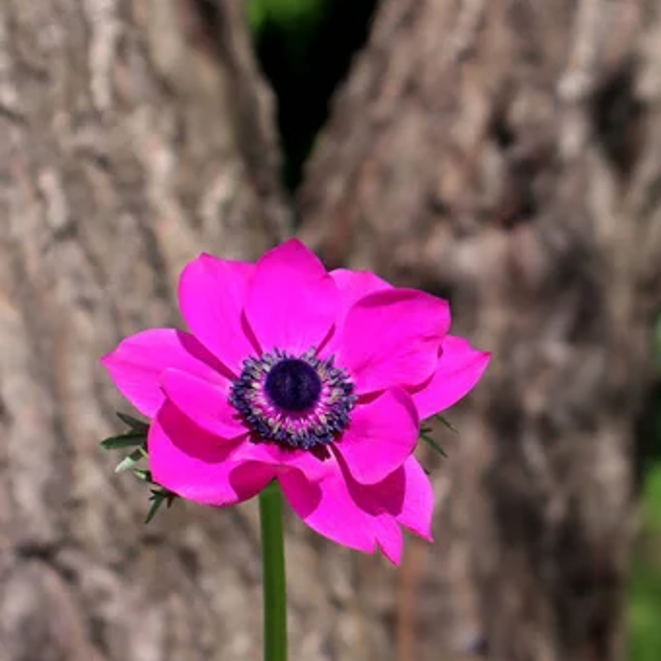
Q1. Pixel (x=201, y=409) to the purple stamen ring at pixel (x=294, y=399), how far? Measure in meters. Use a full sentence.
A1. The distance of pixel (x=201, y=409) from the purple stamen ring at pixel (x=294, y=399) is about 0.017 m.

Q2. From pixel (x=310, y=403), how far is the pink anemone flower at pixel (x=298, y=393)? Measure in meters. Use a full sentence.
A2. The vector from pixel (x=310, y=403) to the pink anemone flower at pixel (x=298, y=393) has a length of 0.003 m.

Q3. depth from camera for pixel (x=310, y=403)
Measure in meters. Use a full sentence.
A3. The distance from the camera to pixel (x=310, y=403) is 0.356 m.

